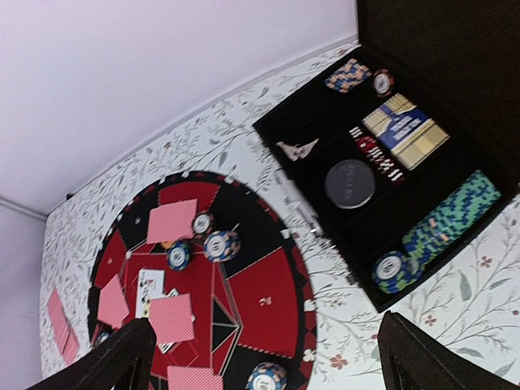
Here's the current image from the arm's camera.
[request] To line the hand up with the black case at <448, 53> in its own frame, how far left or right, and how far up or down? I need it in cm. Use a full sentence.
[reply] To line the gripper up with the black case at <448, 53> in its own frame, it should move 19.9 cm to the right and 12.8 cm up.
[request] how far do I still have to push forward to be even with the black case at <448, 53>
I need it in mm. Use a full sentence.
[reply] Ignoring sideways offset, the black case at <448, 53> is ahead of the fingertips along the tool axis by 202 mm.
